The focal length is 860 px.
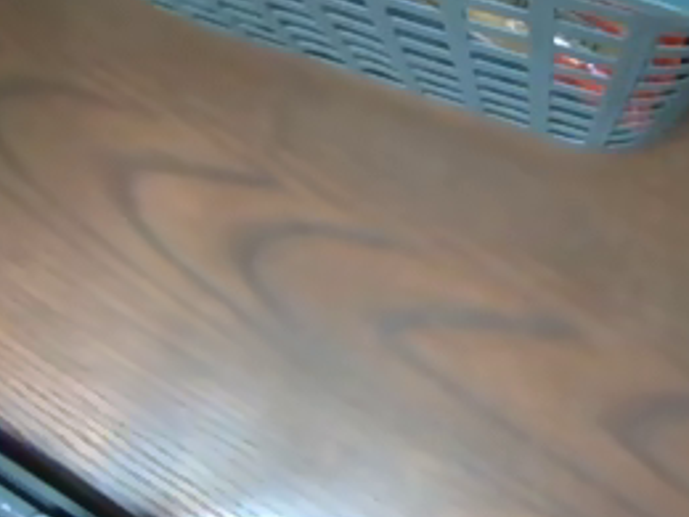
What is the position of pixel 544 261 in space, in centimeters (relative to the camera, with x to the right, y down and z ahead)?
(11.6, 0.1, 49.0)

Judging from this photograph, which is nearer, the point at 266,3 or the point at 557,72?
the point at 557,72

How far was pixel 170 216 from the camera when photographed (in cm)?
54.2

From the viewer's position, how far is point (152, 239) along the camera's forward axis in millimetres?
542

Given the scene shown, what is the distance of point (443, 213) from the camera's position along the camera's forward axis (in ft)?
1.665

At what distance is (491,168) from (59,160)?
10.91 inches

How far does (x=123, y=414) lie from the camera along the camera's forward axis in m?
0.523

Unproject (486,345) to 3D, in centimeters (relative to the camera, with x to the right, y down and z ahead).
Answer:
(8.1, 4.9, 48.7)

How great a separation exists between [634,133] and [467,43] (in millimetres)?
129

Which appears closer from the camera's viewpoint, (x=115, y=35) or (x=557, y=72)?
(x=557, y=72)

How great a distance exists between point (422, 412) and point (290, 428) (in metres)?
0.076

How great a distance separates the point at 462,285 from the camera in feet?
1.630

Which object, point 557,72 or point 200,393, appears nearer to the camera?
point 557,72

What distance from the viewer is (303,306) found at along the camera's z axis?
514mm

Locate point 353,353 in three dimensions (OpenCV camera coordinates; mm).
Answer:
(7, 54, 502)

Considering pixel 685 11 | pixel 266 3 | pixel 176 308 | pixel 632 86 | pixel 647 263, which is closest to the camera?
pixel 685 11

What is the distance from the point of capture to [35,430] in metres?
0.531

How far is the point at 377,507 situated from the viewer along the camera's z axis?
1.583 ft

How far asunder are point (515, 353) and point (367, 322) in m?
0.087

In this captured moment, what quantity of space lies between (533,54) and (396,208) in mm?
188

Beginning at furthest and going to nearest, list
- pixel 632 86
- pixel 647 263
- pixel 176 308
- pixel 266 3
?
1. pixel 176 308
2. pixel 647 263
3. pixel 266 3
4. pixel 632 86

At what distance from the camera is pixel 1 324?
1.806 ft
